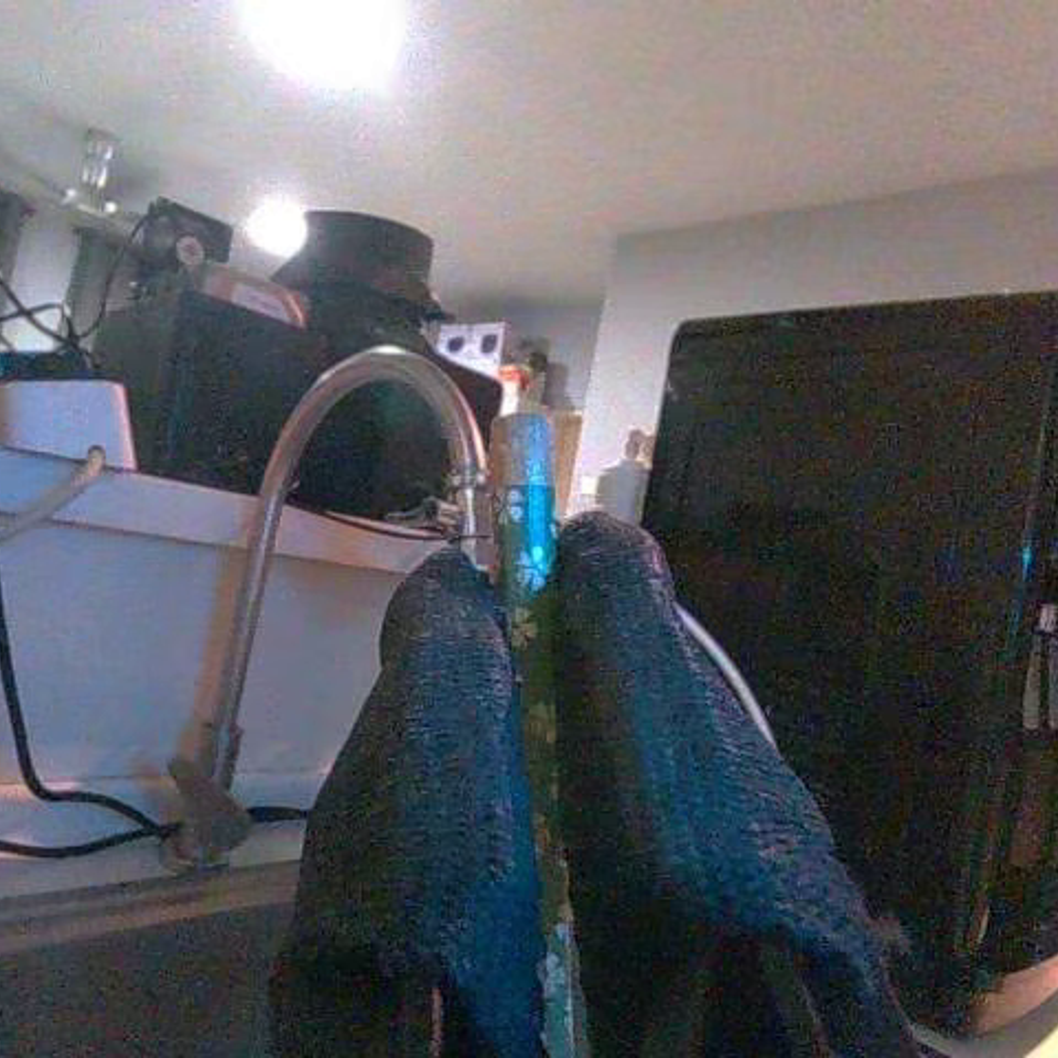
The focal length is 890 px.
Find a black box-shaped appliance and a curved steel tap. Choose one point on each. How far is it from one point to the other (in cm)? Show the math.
Black box-shaped appliance: pixel (893, 640), depth ≈ 51.0 cm
Curved steel tap: pixel (270, 512), depth ≈ 51.9 cm
Offset in the image plane ≈ 37.2 cm
Depth offset = 51.9 - 51.0 = 0.9 cm
Distance = √(offset in the image plane² + depth offset²) = √(37.2² + 0.9²) = 37.2 cm
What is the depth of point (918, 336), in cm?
51.5
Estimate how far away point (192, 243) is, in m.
0.730
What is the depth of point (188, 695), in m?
0.562
